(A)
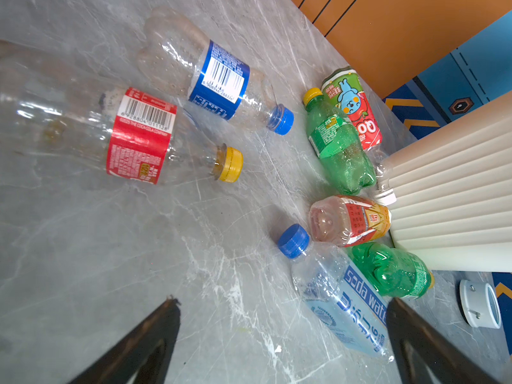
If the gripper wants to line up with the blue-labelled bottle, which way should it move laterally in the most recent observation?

right

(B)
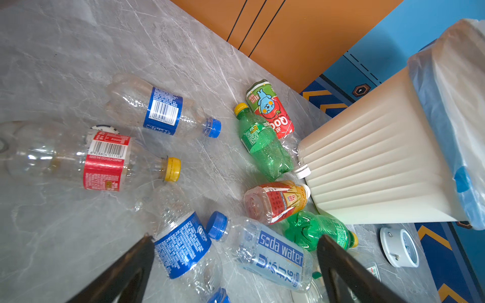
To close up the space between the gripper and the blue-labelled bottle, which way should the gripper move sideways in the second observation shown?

left

